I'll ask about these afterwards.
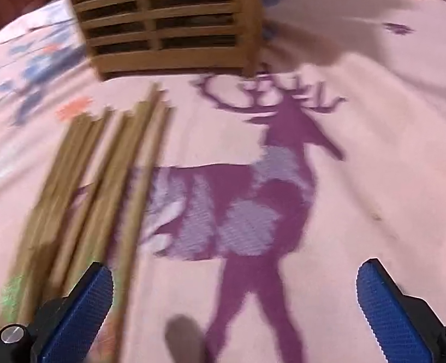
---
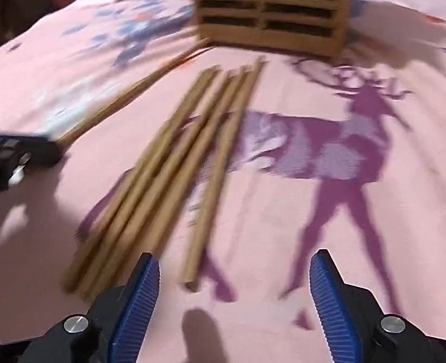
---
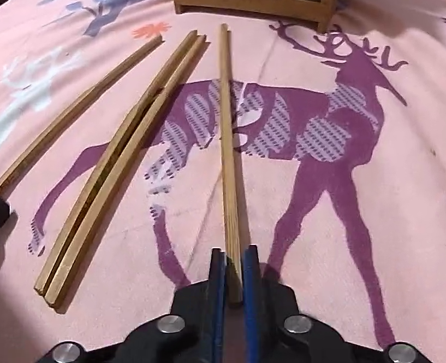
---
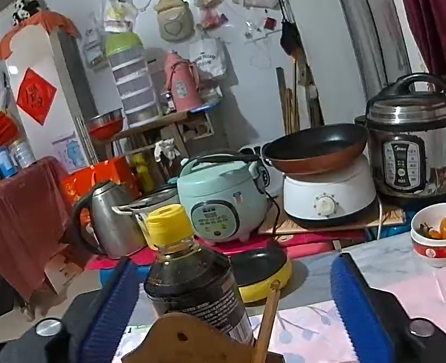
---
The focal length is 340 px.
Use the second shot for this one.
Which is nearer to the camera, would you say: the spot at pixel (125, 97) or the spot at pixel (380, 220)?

The spot at pixel (380, 220).

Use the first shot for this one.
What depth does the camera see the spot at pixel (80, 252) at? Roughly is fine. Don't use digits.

Sixteen centimetres.

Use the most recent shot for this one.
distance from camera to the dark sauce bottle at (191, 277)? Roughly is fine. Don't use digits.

Twenty-five centimetres.

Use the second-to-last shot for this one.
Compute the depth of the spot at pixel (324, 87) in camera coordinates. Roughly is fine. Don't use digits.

Nineteen centimetres.

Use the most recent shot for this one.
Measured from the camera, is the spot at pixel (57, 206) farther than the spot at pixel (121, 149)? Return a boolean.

False

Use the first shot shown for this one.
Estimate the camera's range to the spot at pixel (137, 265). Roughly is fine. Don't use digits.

Fifteen centimetres.

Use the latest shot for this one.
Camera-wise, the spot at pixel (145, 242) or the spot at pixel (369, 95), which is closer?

The spot at pixel (145, 242).

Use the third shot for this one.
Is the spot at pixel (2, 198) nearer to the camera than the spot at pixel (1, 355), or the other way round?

The spot at pixel (1, 355).

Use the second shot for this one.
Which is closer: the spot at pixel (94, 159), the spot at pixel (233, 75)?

The spot at pixel (94, 159).

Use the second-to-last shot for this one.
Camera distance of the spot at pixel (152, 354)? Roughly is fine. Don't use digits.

Seven centimetres.

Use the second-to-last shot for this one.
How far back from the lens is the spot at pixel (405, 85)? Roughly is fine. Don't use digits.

Eighteen centimetres.

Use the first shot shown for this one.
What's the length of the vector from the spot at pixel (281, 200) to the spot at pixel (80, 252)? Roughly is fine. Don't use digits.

Ten centimetres.

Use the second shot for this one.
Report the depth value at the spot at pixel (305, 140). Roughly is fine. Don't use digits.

Twenty centimetres.

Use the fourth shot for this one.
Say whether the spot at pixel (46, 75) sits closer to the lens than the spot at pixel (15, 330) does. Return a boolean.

False

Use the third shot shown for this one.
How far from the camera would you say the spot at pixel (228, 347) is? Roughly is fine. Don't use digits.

Eleven centimetres.

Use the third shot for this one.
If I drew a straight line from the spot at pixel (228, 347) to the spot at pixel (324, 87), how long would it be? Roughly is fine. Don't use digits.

Fifteen centimetres.

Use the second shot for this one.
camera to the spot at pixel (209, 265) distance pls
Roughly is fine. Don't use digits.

Fifteen centimetres.

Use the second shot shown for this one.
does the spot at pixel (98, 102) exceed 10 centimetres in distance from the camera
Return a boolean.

True

